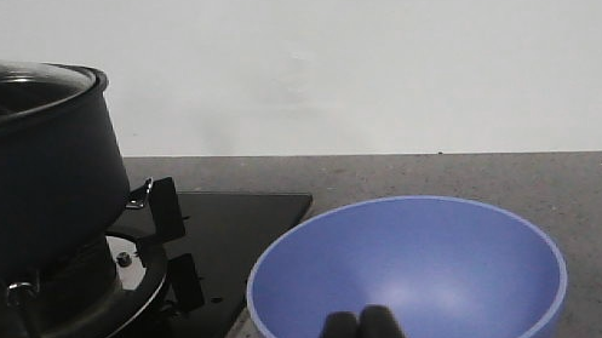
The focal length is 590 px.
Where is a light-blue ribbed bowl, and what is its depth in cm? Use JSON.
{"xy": [470, 278], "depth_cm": 32.7}
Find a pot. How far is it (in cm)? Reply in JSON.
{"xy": [47, 177], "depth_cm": 32.6}
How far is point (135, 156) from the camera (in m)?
0.666
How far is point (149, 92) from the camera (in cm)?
62.5
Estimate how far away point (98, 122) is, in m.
0.362
